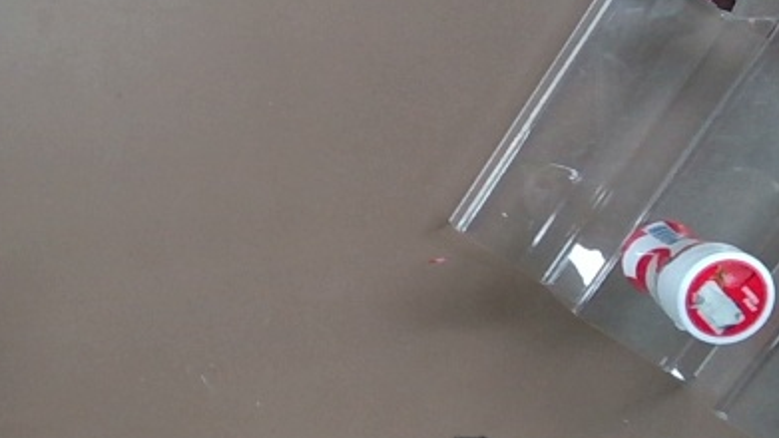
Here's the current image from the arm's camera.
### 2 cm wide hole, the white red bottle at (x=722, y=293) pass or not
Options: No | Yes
No

